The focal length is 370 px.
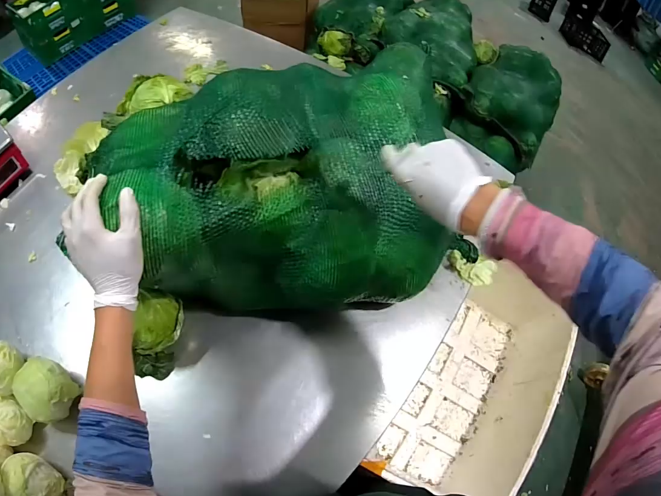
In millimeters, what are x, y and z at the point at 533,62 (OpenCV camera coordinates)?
(1016, -836, 1414)

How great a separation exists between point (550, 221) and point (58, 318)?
802 mm

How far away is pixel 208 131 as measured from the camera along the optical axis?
1.398 feet

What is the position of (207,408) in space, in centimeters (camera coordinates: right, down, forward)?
(-20.1, 28.2, 57.4)

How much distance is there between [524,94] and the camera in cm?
138.1

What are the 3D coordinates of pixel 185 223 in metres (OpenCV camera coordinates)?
(-0.165, -0.028, 0.402)

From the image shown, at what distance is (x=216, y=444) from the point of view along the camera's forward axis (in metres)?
0.550

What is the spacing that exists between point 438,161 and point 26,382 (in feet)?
2.196

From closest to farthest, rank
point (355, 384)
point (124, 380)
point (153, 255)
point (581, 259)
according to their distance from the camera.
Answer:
1. point (581, 259)
2. point (124, 380)
3. point (153, 255)
4. point (355, 384)

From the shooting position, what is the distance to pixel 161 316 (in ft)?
1.761

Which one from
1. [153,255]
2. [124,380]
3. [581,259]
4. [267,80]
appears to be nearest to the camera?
[581,259]

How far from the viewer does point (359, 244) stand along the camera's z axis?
1.847 ft

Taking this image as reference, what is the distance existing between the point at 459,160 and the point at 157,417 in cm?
60.4

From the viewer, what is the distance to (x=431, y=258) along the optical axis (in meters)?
0.630

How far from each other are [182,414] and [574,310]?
593 millimetres

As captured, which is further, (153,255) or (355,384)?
(355,384)

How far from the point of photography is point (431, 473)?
98.0cm

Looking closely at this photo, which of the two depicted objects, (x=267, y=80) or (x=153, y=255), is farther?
(x=267, y=80)

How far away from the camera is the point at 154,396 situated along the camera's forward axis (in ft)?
1.843

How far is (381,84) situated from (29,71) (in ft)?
8.557

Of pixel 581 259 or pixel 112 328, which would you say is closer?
pixel 581 259

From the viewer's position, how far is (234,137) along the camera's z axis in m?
0.439

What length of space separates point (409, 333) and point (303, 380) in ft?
0.729
